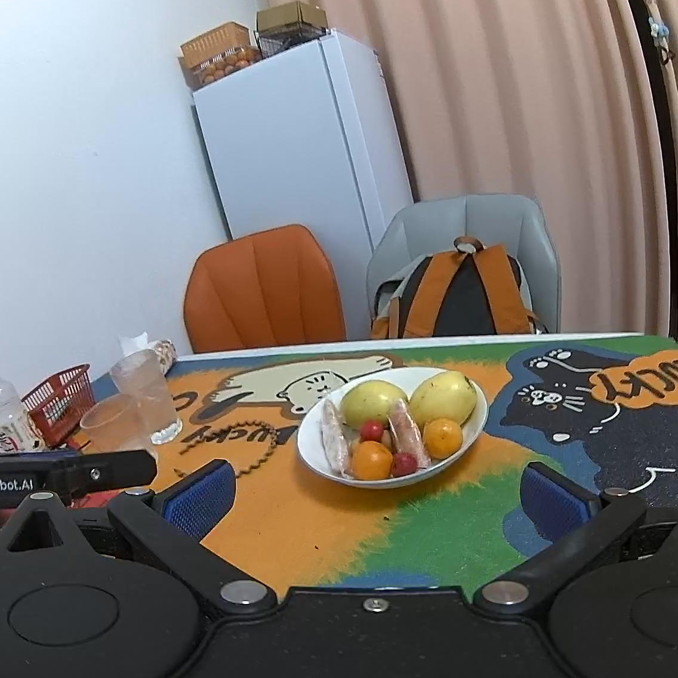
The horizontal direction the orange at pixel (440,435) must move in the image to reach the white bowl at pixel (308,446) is left.
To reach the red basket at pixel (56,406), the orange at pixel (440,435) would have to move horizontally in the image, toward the left.
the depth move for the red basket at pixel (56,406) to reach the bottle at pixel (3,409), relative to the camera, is closer
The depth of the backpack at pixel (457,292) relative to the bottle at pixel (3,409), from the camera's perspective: farther.
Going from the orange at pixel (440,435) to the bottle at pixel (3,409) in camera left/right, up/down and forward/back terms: 57.7 centimetres left, 0.3 centimetres up and 3.1 centimetres forward.
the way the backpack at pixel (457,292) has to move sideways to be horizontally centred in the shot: left.
